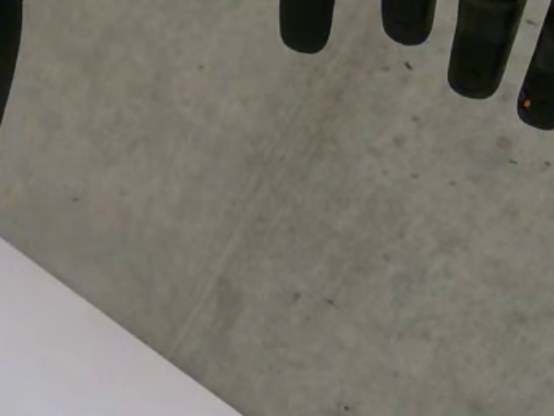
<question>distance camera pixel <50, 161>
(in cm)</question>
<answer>81.0</answer>
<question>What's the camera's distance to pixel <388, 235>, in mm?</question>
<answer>667</answer>
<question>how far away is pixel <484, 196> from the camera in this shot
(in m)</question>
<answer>0.637</answer>
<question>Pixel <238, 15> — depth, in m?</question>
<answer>0.735</answer>
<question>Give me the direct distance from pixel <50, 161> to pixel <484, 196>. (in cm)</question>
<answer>53.2</answer>
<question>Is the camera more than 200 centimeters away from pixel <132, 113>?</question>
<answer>no</answer>
